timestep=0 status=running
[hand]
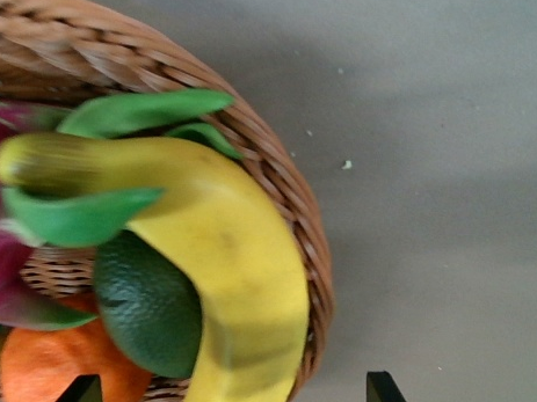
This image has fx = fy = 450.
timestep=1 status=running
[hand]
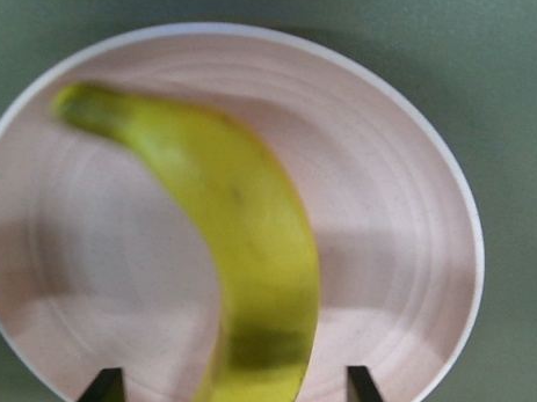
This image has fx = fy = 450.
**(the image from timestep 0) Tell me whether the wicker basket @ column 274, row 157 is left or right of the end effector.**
Right.

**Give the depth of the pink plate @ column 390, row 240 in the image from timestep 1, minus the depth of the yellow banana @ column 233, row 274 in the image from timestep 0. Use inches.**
1.4 inches.

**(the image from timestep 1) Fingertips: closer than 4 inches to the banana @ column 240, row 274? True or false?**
True.

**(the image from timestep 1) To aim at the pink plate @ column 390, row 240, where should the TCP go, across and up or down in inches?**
2.4 inches to the right; 1.9 inches up.

